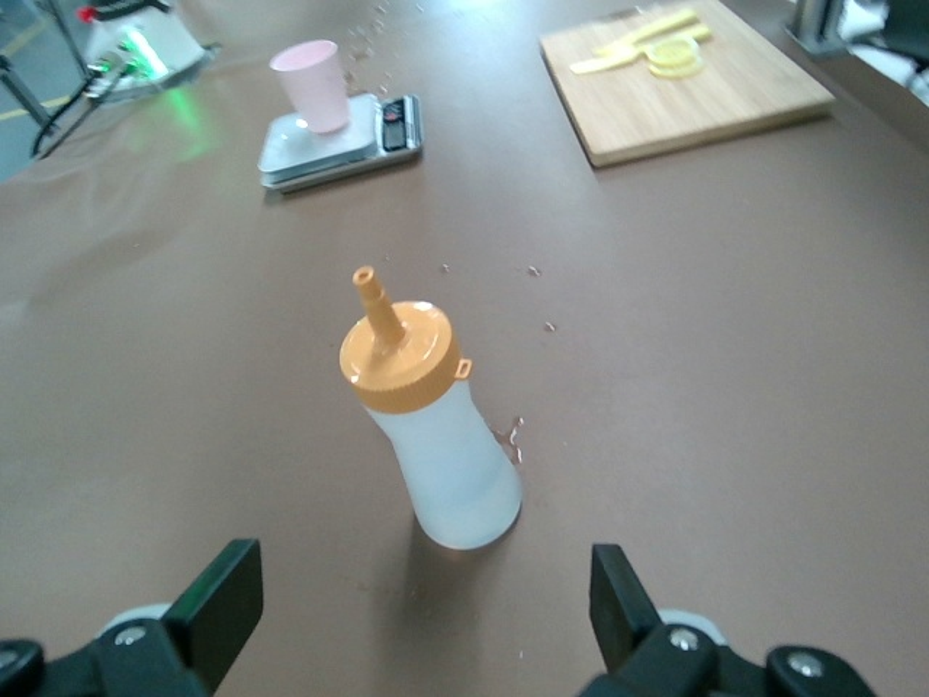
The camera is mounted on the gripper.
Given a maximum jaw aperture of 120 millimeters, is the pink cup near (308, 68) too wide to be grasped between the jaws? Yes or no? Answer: No
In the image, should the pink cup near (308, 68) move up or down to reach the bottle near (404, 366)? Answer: down
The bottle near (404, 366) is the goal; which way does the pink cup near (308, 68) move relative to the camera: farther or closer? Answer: closer
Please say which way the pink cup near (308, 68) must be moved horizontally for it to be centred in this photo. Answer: right
